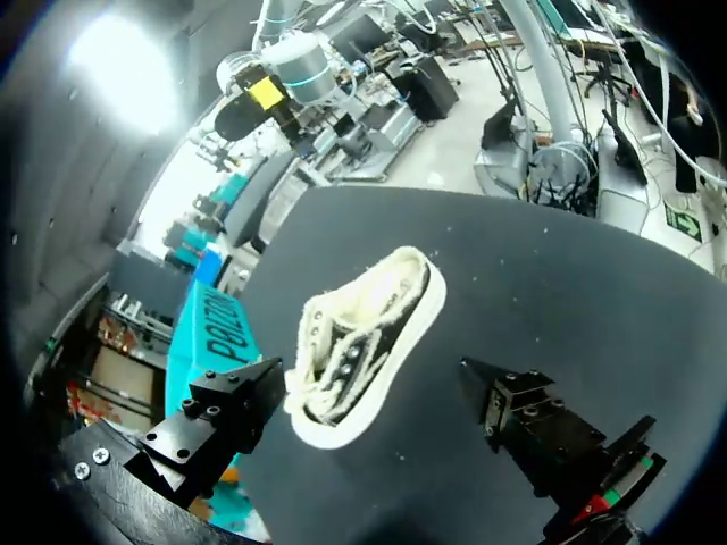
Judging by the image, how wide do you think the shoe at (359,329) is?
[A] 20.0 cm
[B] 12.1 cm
B
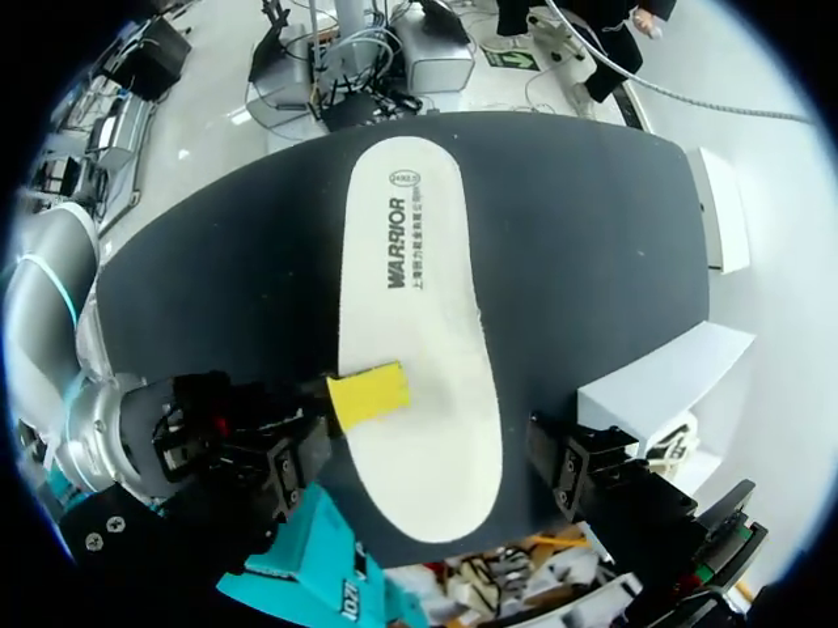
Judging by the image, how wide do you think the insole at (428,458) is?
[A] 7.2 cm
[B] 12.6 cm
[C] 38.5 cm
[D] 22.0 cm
A
